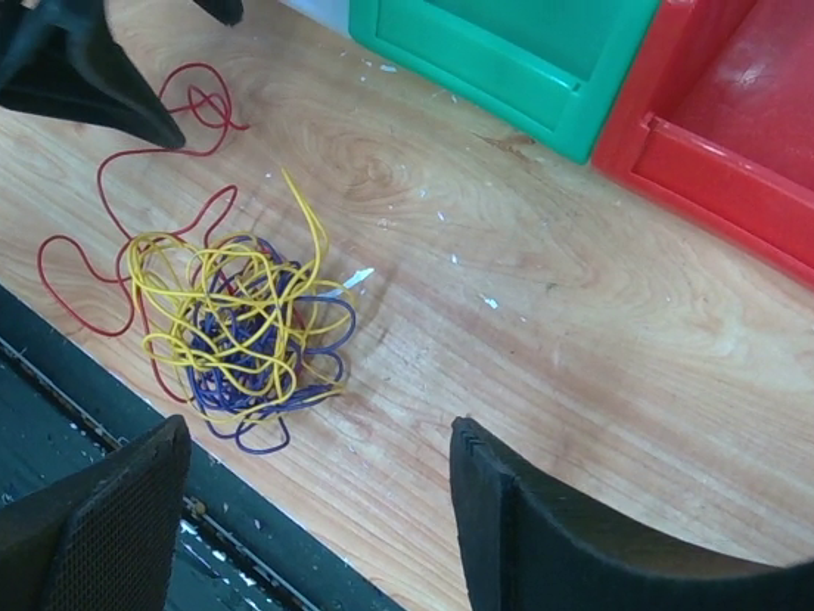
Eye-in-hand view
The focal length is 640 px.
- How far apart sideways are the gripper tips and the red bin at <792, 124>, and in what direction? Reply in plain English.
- To line the gripper up with the red bin at <792, 124>, it needs to move 6.9 inches right.
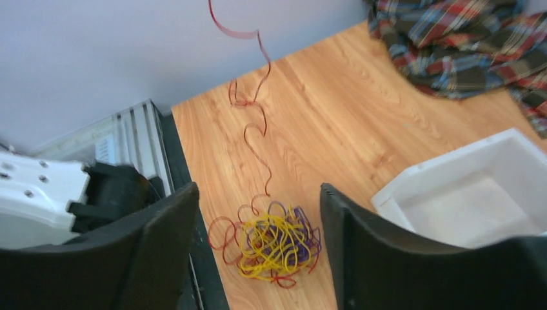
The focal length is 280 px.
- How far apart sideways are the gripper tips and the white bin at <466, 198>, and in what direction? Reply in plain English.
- To line the gripper up with the white bin at <466, 198>, it needs to move 10.4 inches right.
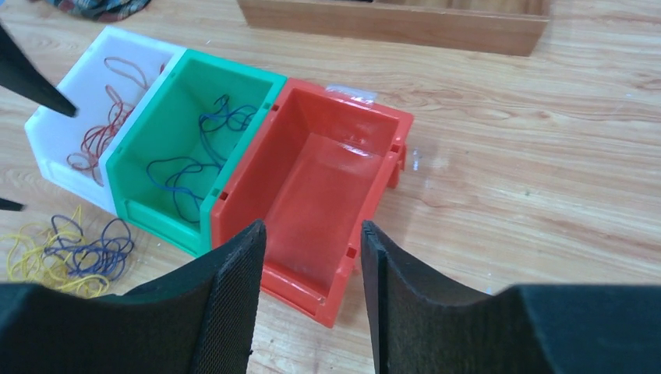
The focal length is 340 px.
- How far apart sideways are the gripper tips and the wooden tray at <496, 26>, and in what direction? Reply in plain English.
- To line the gripper up with the wooden tray at <496, 26>, it needs to move 7.0 inches right.
